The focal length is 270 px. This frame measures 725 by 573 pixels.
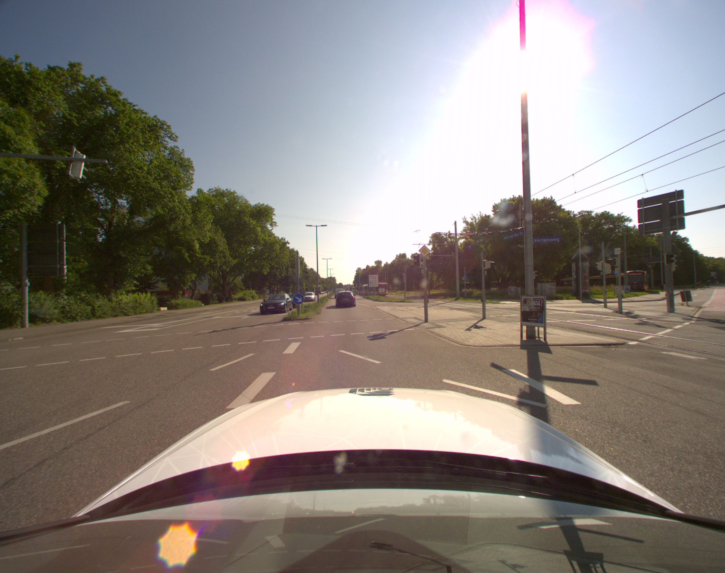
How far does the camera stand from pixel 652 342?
302 inches

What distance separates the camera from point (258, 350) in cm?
697

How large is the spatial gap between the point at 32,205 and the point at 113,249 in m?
11.2

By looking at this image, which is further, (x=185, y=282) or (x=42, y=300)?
(x=185, y=282)

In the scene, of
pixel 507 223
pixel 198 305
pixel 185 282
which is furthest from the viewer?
pixel 507 223

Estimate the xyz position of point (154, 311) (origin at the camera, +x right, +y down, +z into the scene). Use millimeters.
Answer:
(-19567, 2437, 24925)

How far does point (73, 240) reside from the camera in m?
17.9

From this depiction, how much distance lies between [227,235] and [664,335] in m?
45.3

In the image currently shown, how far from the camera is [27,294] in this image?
14.3 meters

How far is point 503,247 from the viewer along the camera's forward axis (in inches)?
2004

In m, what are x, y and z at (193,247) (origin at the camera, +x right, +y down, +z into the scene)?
(-17.02, -3.60, 26.50)

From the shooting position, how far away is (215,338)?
9.20 metres

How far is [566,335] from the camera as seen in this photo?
850 cm

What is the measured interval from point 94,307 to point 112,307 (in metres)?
1.67

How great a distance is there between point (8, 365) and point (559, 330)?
619 inches

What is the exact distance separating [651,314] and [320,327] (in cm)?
1648

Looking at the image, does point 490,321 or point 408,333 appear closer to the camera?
point 408,333

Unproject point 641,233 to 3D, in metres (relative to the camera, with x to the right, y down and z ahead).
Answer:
(16.24, -2.99, 16.10)

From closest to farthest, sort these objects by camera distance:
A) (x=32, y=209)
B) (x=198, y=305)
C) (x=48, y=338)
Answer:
(x=48, y=338) < (x=32, y=209) < (x=198, y=305)

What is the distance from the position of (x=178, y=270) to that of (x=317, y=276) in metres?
15.8

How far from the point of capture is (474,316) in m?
15.2

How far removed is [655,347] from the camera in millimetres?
6981

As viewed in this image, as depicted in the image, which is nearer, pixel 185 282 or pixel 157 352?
pixel 157 352
